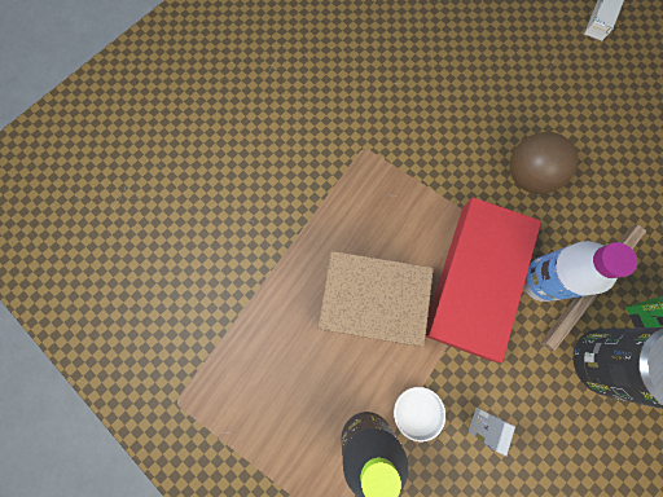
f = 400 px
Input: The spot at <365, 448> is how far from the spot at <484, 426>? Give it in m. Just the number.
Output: 0.145
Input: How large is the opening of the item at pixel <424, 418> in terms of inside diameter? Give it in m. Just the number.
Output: 0.052
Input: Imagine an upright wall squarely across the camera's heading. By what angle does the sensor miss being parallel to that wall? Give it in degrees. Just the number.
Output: 78
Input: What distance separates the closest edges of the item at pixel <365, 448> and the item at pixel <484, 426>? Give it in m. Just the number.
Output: 0.083
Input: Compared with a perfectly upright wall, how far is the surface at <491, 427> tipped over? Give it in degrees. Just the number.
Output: 0
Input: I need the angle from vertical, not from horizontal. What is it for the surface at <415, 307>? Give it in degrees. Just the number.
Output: 90
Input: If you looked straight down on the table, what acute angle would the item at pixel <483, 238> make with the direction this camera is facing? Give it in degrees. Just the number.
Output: 22
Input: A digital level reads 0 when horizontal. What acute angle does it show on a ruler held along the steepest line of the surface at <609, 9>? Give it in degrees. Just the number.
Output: 1
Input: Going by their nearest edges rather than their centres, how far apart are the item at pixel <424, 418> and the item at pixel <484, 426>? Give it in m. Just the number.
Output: 0.031
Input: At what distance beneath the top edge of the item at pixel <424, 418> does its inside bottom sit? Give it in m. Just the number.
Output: 0.011
